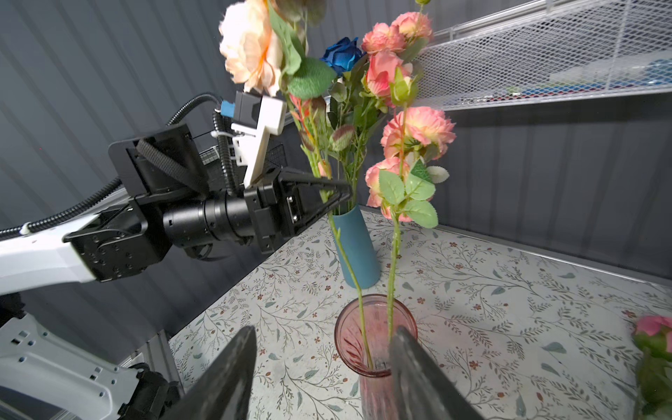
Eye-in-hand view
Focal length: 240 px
In a photo editor, should I drag the cream flower at <247, 47> right or left to bring it horizontally closer to the pink rose at <418, 127>? right
Would denying that the cream flower at <247, 47> is to the right of the pink rose at <418, 127> be a mistake? no
